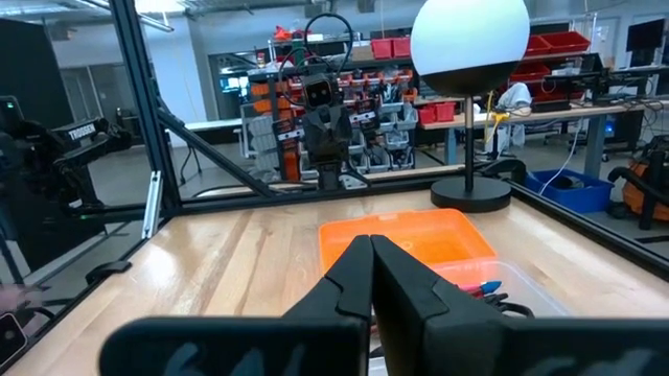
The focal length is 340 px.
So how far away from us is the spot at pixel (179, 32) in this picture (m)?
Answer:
The spot at pixel (179, 32) sits about 4.358 m away.
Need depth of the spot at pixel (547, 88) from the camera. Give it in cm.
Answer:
339.7 cm.
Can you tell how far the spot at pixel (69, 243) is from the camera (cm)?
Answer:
Close to 257.6 cm.
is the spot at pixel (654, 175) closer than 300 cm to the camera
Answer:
yes
